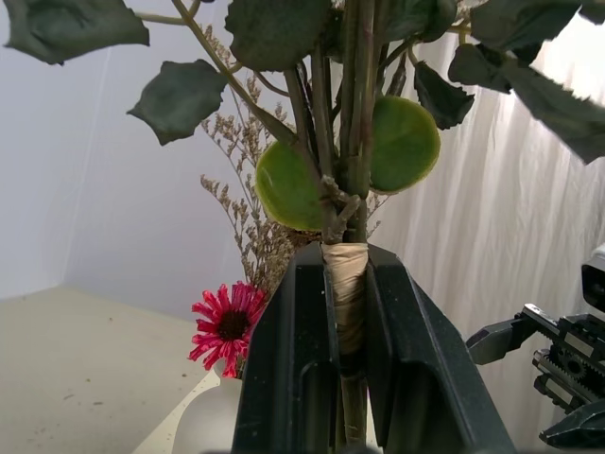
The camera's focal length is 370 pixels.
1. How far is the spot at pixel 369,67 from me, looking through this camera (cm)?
8.2 cm
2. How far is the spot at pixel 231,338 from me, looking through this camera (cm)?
22.6 cm
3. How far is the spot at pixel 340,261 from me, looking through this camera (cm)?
8.3 cm
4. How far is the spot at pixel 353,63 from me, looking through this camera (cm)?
8.3 cm
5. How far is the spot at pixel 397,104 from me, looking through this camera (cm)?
9.4 cm
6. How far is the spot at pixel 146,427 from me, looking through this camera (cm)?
38.8 cm
